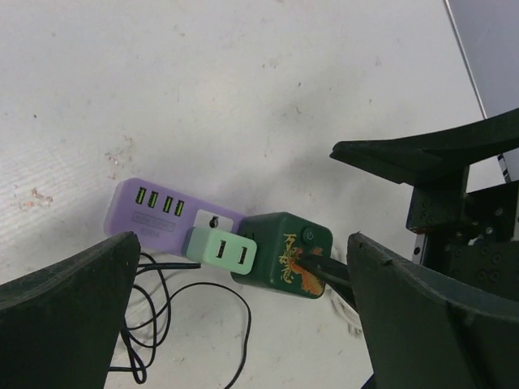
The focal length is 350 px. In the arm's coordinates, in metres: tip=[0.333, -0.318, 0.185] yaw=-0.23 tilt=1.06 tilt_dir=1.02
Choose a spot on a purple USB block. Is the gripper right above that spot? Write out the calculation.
Purple USB block: at (156, 212)
Where the gripper would land: (158, 234)
Offset right in the picture ~ -0.003 m
Offset up in the picture ~ 0.017 m
Picture right, in the arm's axes = (cos(yaw), sin(yaw)) = (cos(-0.23), sin(-0.23)) = (0.974, -0.228)
Picture up, in the arm's axes = (-sin(yaw), cos(yaw)) = (0.228, 0.974)
Move = offset right * picture right + offset up * picture up = -0.003 * (0.974, -0.228) + 0.017 * (0.228, 0.974) = (0.001, 0.017) m
Target = tip + move = (0.333, -0.318) + (0.001, 0.017) = (0.334, -0.301) m
Length of the move = sqrt(0.001**2 + 0.017**2) = 0.017 m
Lined up (within 0.02 m)? 0.017 < 0.02, so yes
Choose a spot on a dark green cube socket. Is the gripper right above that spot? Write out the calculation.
Dark green cube socket: at (287, 235)
Where the gripper would land: (158, 234)
Offset right in the picture ~ 0.077 m
Offset up in the picture ~ 0.001 m
Picture right, in the arm's axes = (cos(yaw), sin(yaw)) = (cos(-0.23), sin(-0.23)) = (0.974, -0.228)
Picture up, in the arm's axes = (-sin(yaw), cos(yaw)) = (0.228, 0.974)
Move = offset right * picture right + offset up * picture up = 0.077 * (0.974, -0.228) + 0.001 * (0.228, 0.974) = (0.075, -0.017) m
Target = tip + move = (0.333, -0.318) + (0.075, -0.017) = (0.408, -0.335) m
Length of the move = sqrt(0.075**2 + (-0.017)**2) = 0.077 m
Lined up (within 0.02 m)? 0.077 >= 0.02, so no
